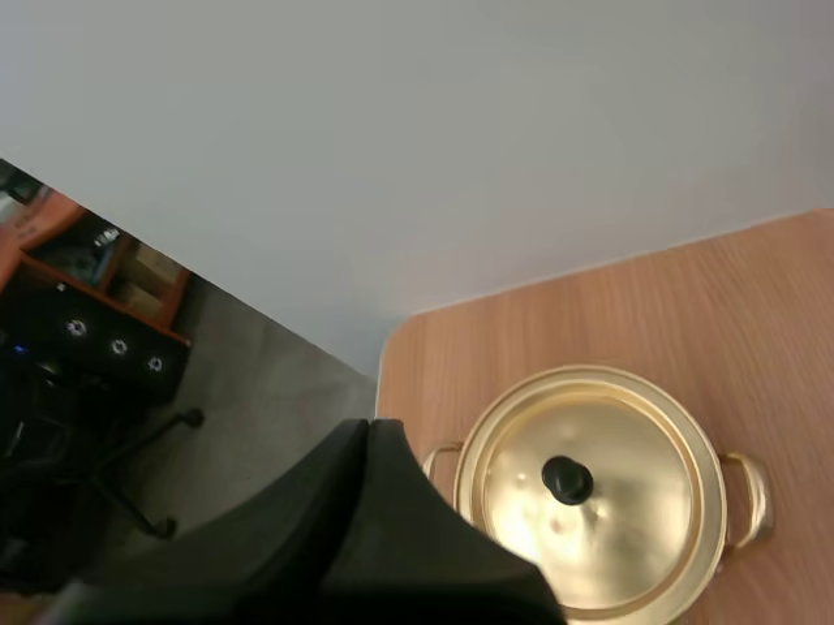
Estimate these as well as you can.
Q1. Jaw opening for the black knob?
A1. 31 mm

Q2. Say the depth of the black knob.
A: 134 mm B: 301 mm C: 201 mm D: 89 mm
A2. B

